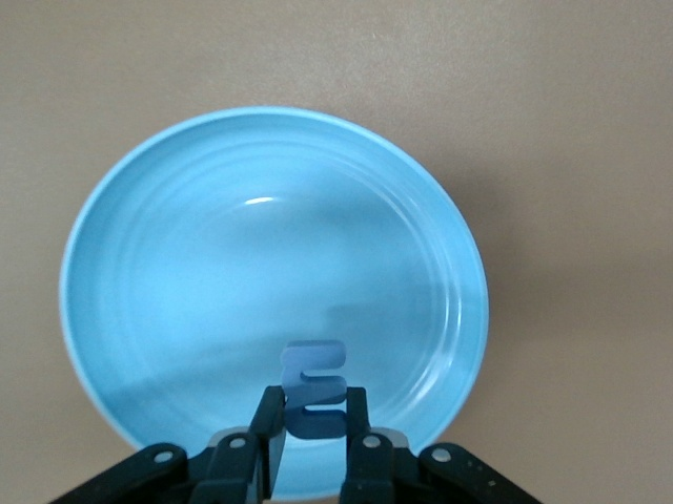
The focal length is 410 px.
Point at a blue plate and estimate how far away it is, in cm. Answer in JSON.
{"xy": [200, 242], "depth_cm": 19.7}
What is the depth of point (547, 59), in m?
0.182
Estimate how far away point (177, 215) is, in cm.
19.2
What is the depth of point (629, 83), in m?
0.184
